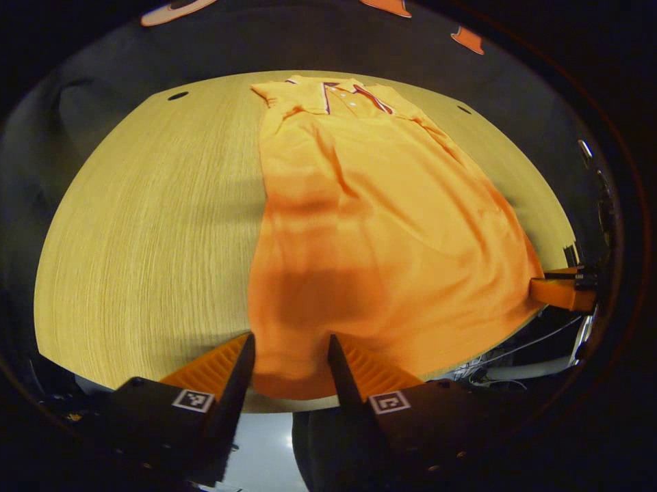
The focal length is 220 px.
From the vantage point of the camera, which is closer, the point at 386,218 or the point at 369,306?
the point at 369,306

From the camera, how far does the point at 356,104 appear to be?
0.31 m

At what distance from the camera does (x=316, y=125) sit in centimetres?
24.8

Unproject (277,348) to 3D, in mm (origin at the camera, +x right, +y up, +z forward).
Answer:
(-34, -84, 137)

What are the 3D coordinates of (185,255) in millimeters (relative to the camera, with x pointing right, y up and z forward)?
(-117, -9, 153)

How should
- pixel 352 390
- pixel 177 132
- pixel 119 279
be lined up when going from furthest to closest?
pixel 177 132, pixel 119 279, pixel 352 390

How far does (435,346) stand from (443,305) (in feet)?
0.13

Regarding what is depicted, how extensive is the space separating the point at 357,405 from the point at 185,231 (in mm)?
193

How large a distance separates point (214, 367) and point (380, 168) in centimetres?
24.6

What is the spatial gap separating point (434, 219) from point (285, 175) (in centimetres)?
15.7

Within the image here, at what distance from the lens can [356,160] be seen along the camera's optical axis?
22.1 centimetres

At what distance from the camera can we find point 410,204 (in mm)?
206

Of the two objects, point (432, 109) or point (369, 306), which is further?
point (432, 109)

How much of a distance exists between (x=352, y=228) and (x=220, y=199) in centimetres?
12.5

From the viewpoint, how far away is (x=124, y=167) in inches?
7.46

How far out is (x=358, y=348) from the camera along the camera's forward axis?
12.7 cm

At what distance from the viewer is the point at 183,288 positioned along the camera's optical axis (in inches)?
5.58

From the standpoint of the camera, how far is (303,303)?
154 millimetres

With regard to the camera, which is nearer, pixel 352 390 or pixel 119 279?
pixel 352 390

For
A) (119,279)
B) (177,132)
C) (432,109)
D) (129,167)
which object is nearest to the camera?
(119,279)

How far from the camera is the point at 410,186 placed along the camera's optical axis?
0.714 ft

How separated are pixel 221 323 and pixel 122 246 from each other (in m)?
0.14

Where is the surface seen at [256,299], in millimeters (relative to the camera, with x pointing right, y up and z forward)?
(-52, -45, 149)
